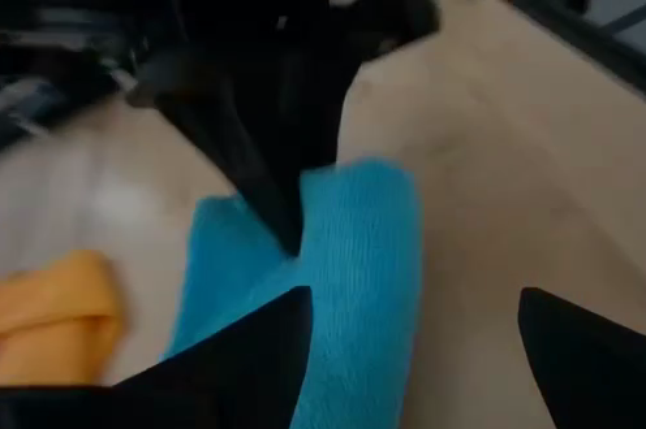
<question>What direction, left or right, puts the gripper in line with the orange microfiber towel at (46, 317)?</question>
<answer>Left.</answer>
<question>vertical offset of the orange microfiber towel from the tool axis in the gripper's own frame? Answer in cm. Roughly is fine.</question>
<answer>Down 6 cm.</answer>
